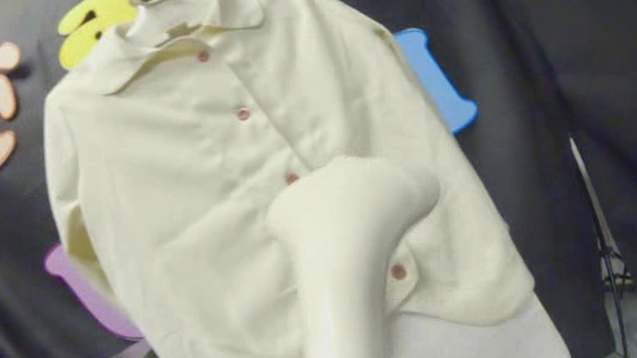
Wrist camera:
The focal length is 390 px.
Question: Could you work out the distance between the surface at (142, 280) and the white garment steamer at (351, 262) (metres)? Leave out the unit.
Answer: 0.277

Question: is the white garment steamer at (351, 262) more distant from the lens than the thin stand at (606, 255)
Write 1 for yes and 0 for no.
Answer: 0

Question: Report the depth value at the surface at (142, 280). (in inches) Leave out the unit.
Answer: 13.4

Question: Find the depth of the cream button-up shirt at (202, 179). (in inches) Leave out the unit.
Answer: 15.1

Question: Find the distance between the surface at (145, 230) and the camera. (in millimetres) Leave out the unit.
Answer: 357

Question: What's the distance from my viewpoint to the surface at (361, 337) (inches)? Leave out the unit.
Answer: 5.0

